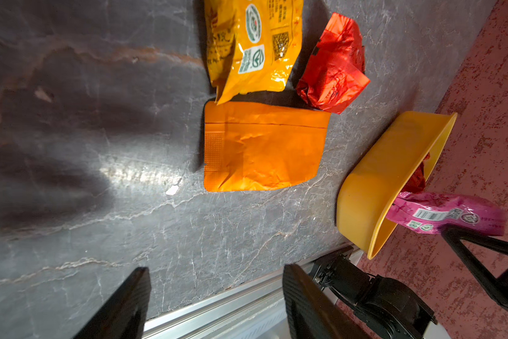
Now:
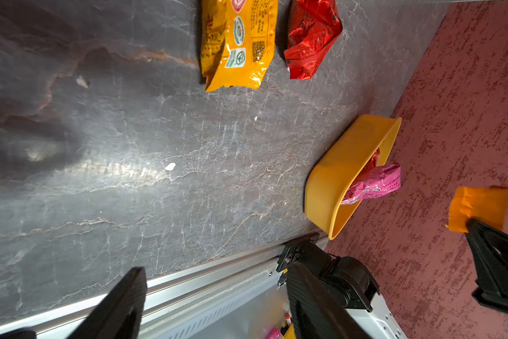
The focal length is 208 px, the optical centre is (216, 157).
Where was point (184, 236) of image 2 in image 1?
[194, 267]
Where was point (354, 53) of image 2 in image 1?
[396, 39]
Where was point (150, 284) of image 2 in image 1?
[157, 322]
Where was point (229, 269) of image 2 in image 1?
[250, 296]
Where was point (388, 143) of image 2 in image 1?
[439, 143]
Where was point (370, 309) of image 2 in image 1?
out of view
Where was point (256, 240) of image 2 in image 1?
[281, 261]
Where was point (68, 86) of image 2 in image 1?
[23, 102]
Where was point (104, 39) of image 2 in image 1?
[68, 35]
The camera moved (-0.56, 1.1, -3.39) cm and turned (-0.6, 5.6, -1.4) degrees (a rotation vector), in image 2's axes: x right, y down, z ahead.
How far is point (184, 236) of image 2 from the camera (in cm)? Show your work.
Match in image 1: (194, 267)
Lens distortion: small, but non-square pixels can throw off triangulation
Depth by eye: about 21.3 cm
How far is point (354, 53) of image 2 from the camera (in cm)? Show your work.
Match in image 1: (396, 39)
Lens distortion: small, but non-square pixels can throw off triangulation
Depth by eye: about 30.8 cm
